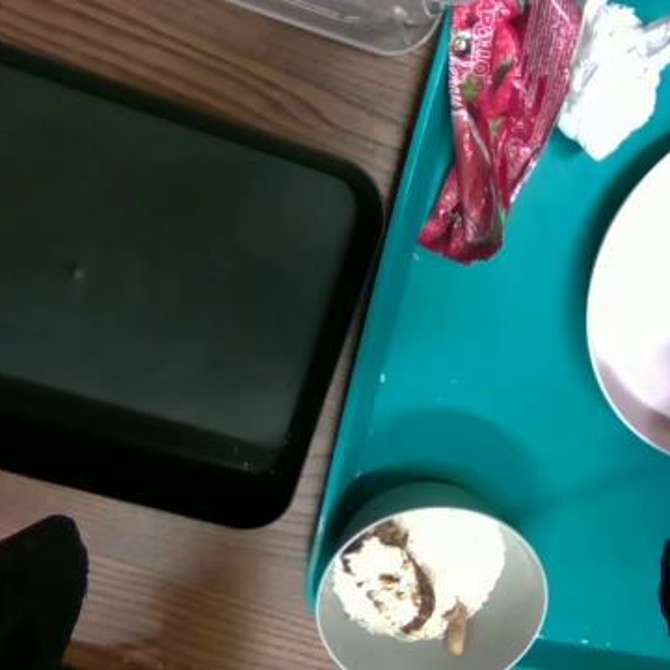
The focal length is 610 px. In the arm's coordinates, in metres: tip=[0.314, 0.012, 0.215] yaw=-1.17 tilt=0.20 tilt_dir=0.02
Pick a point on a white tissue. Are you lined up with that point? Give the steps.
White tissue: at (624, 53)
Going straight down, the gripper lands at: (341, 289)
Gap right in the picture ≈ 0.117 m
Gap up in the picture ≈ 0.108 m
Picture right, in the arm's axes = (cos(yaw), sin(yaw)) = (cos(-1.17), sin(-1.17)) = (0.390, -0.921)
Picture up, in the arm's axes = (-sin(yaw), cos(yaw)) = (0.921, 0.390)
Move = gap right × picture right + gap up × picture up = 0.117 × (0.390, -0.921) + 0.108 × (0.921, 0.390) = (0.145, -0.066) m
Goal = tip + move = (0.314, 0.012) + (0.145, -0.066) = (0.459, -0.054) m
Length of the move = √(0.145² + (-0.066)²) = 0.159 m
Lined up (within 0.02 m)? 0.159 ≥ 0.02, so no
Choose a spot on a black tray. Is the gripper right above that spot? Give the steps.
Black tray: at (79, 259)
Going straight down, the gripper lands at: (341, 289)
Gap right in the picture ≈ -0.129 m
Gap up in the picture ≈ 0.014 m
Picture right, in the arm's axes = (cos(yaw), sin(yaw)) = (cos(-1.17), sin(-1.17)) = (0.390, -0.921)
Picture up, in the arm's axes = (-sin(yaw), cos(yaw)) = (0.921, 0.390)
Move = gap right × picture right + gap up × picture up = -0.129 × (0.390, -0.921) + 0.014 × (0.921, 0.390) = (-0.037, 0.124) m
Goal = tip + move = (0.314, 0.012) + (-0.037, 0.124) = (0.277, 0.136) m
Length of the move = √((-0.037)² + 0.124²) = 0.129 m
Lined up (within 0.02 m)? 0.129 ≥ 0.02, so no
